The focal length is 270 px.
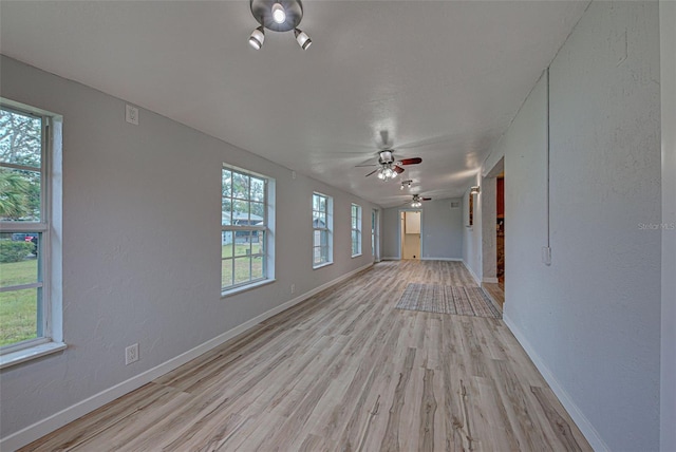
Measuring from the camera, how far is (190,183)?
262 centimetres

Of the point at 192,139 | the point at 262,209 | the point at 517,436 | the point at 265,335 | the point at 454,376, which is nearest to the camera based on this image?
the point at 517,436

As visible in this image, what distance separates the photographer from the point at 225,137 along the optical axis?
2918 millimetres

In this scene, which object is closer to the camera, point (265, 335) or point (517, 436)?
point (517, 436)

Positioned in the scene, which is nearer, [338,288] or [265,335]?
[265,335]

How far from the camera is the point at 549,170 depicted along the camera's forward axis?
6.40 feet

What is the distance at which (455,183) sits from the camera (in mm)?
6750

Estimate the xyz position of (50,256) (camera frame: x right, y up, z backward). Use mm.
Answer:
(-1855, -194, -1729)

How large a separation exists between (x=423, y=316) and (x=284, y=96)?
3.31 m

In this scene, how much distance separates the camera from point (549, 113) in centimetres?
192

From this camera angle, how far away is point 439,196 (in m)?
9.52

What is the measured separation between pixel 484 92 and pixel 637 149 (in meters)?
1.26

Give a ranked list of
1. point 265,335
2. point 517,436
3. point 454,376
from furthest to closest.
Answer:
point 265,335
point 454,376
point 517,436

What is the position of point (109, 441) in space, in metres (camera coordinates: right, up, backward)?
(-1.35, -1.28, -1.59)

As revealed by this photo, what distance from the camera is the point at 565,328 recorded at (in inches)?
67.8

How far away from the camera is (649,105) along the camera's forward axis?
103 centimetres

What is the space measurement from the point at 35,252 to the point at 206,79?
155 cm

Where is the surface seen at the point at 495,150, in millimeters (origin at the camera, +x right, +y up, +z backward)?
(2188, 1047, -3717)

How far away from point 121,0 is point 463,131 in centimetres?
295

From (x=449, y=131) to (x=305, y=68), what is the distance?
1887 millimetres

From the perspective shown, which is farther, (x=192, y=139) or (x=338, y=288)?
(x=338, y=288)

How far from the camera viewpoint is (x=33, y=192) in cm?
169

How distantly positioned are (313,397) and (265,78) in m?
2.29
